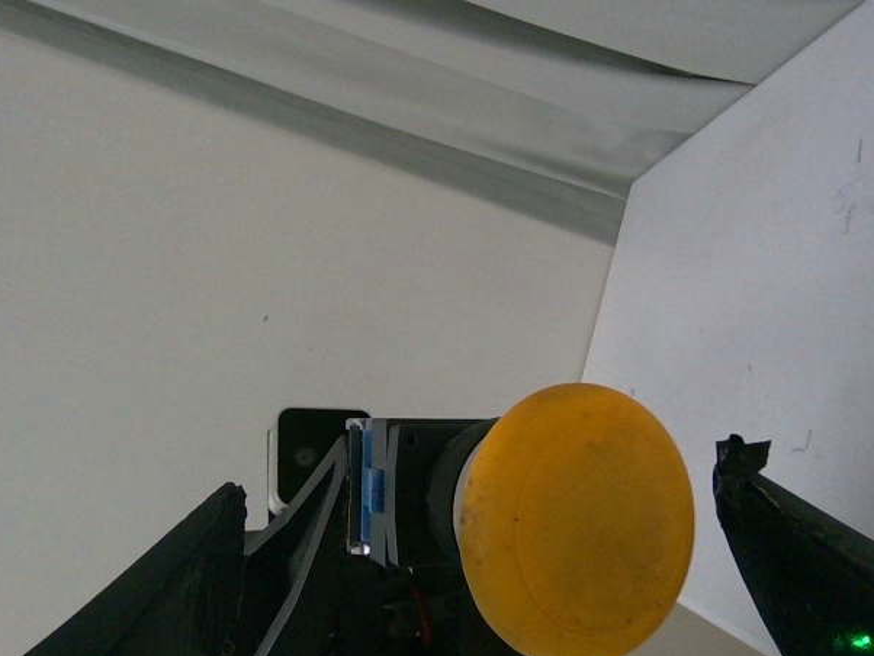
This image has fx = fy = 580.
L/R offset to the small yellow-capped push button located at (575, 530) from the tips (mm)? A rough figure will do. 14 millimetres to the right to line up with the small yellow-capped push button located at (575, 530).
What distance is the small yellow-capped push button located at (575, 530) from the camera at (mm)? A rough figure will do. Looks like 77 millimetres.
